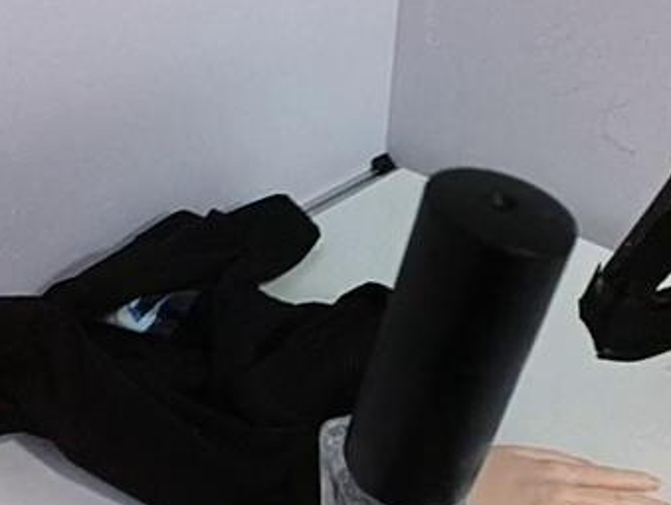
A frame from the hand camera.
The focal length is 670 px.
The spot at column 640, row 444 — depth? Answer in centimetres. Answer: 46.7 cm
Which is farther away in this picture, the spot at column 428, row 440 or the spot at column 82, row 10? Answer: the spot at column 82, row 10
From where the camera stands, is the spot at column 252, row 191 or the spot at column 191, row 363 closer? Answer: the spot at column 191, row 363
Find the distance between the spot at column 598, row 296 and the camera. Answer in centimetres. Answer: 12.7 cm
